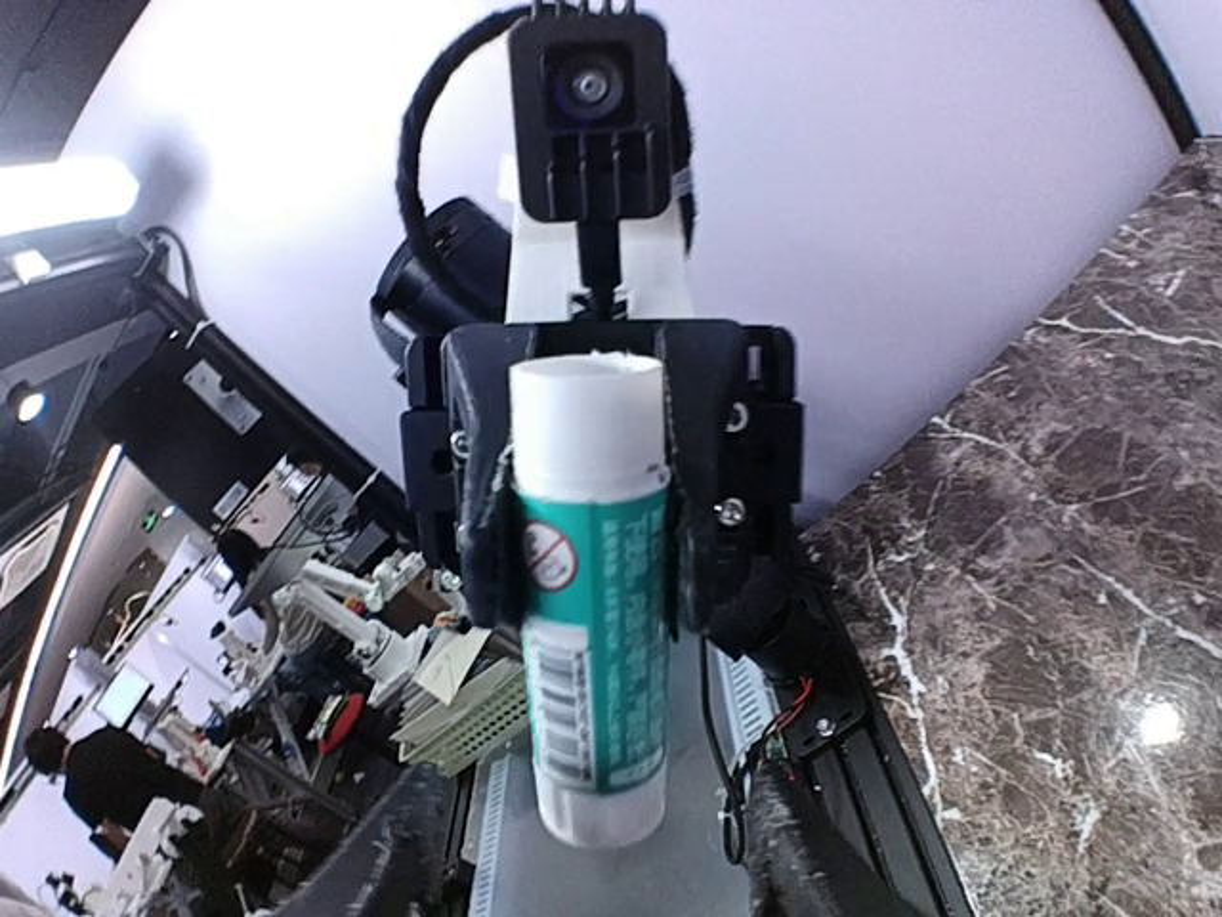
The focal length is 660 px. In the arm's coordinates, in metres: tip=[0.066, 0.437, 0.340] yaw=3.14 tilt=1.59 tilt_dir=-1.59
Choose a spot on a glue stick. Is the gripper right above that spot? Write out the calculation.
Glue stick: pixel (587, 415)
Spot straight below the gripper: (600, 795)
Offset right in the picture ≈ 0.039 m
Offset up in the picture ≈ 0.013 m
Picture right, in the arm's axes = (cos(yaw), sin(yaw)) = (cos(3.14), sin(3.14)) = (-1.000, 0.002)
Picture up, in the arm's axes = (-sin(yaw), cos(yaw)) = (-0.002, -1.000)
Move = offset right * picture right + offset up * picture up = 0.039 * (-1.000, 0.002) + 0.013 * (-0.002, -1.000) = (-0.039, -0.013) m
Target = tip + move = (0.066, 0.437) + (-0.039, -0.013) = (0.027, 0.424) m
Length of the move = sqrt((-0.039)^2 + (-0.013)^2) = 0.041 m
Lined up (within 0.02 m)? 0.041 >= 0.02, so no
